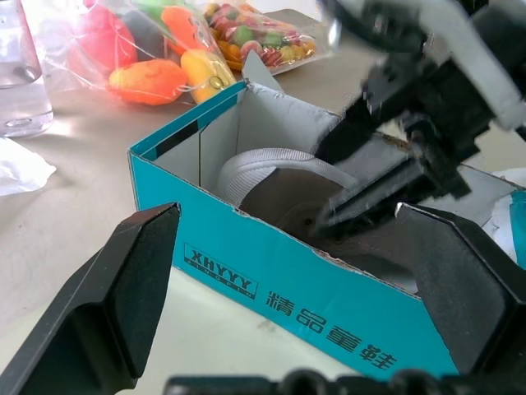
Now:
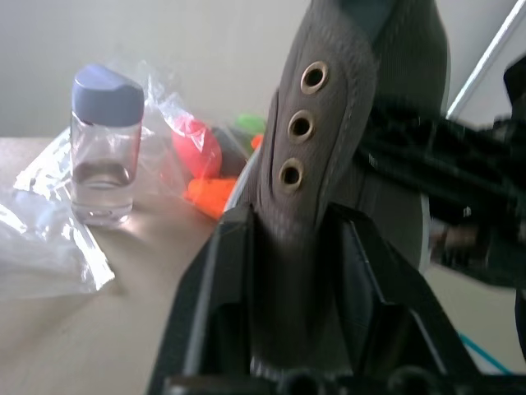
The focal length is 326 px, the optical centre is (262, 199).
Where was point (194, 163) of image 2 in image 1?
[103, 49]
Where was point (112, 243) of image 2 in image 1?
[43, 147]
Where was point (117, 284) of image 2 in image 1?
[62, 178]
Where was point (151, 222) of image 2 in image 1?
[80, 122]
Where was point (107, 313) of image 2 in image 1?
[60, 202]
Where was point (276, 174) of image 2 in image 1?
moved
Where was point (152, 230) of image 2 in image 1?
[83, 128]
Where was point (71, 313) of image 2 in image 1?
[23, 210]
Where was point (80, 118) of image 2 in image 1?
out of view
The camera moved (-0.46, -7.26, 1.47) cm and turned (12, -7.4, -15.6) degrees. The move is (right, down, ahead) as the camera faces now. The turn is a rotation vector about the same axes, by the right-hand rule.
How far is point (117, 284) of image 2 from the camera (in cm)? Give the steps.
Same point in image 1: (62, 178)
Lens distortion: small
Without the rotation = (62, 178) rotated by (-12, 7.4, 15.6) degrees = (120, 201)
Parallax in y = 201 - 284 = -83 px
Pixels from centre = 201 - 199 = 2 px
Depth = (focal length * move down - pixels from centre * move ahead) / parallax = (326 * (-7.26) - 2 * 1.47) / (-83) = (-2366.76 - 2.94) / (-83) = -2369.7 / (-83) = 28.6 cm
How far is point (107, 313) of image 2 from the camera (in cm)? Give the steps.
Same point in image 1: (60, 202)
Lens distortion: small
Without the rotation = (60, 202) rotated by (-12, 7.4, 15.6) degrees = (110, 222)
Parallax in y = 222 - 313 = -91 px
Pixels from centre = 222 - 199 = 23 px
Depth = (focal length * move down - pixels from centre * move ahead) / parallax = (326 * (-7.26) - 23 * 1.47) / (-91) = (-2366.76 - 33.81) / (-91) = -2400.57 / (-91) = 26.4 cm
